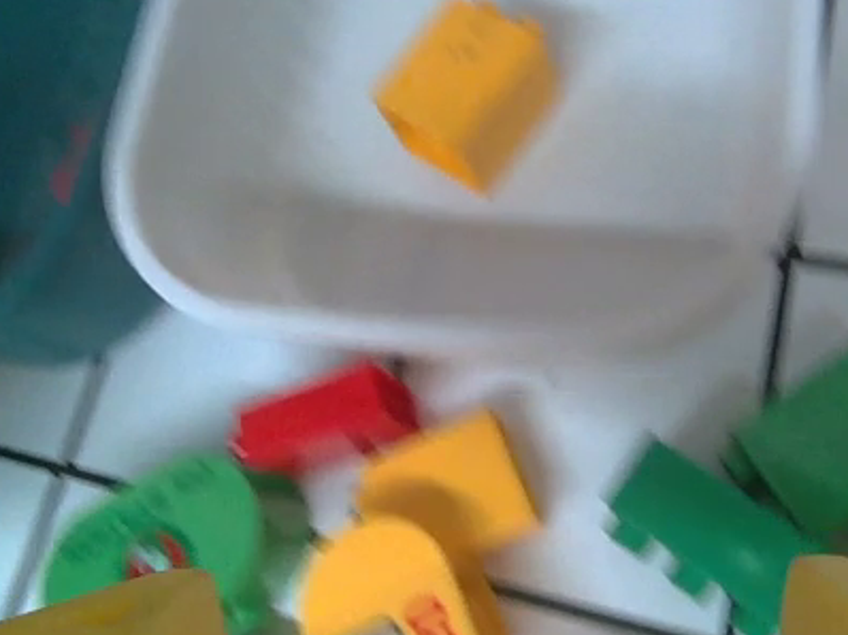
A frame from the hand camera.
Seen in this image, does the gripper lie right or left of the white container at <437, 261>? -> Right
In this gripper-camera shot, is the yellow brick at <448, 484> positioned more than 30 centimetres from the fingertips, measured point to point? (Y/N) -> N
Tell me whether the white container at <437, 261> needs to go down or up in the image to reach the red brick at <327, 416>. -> Down
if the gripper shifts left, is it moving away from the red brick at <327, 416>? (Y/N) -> N
